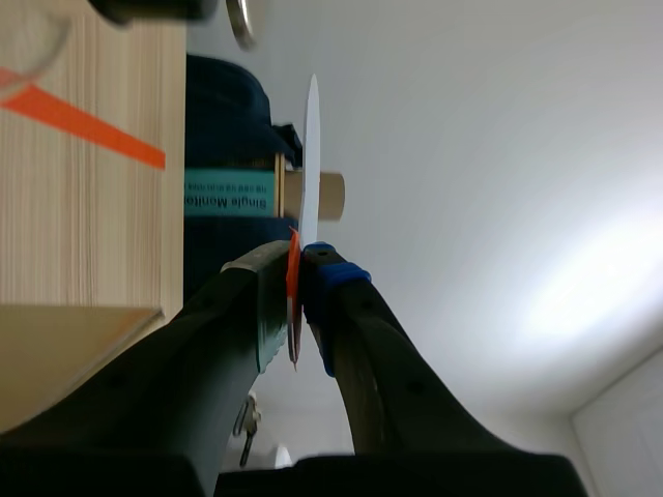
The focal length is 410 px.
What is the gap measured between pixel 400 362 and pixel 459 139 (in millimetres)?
1009

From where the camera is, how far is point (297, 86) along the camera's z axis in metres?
0.907

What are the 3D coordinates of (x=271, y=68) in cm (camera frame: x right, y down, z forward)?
(-14.5, -38.8, 88.1)

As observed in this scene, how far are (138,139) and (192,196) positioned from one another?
0.196m

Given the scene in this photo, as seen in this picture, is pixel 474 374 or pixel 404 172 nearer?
pixel 404 172

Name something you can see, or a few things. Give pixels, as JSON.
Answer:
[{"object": "white disc paddle", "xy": [312, 155]}]

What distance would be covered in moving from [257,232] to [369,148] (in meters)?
0.545

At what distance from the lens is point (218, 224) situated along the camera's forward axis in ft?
1.797

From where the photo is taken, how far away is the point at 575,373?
1.839 meters

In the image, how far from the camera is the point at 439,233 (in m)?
1.228

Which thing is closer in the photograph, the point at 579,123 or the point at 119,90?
the point at 119,90

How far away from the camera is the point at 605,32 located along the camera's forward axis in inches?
32.16

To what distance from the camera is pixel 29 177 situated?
0.229 m

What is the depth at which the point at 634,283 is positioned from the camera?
1.361 metres

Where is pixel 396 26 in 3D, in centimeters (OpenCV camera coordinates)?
(11.8, -44.6, 81.5)

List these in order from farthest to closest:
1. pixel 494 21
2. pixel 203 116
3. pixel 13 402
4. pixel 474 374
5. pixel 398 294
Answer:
pixel 474 374
pixel 398 294
pixel 494 21
pixel 203 116
pixel 13 402

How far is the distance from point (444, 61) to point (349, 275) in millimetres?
889

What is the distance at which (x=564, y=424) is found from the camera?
2.199 m
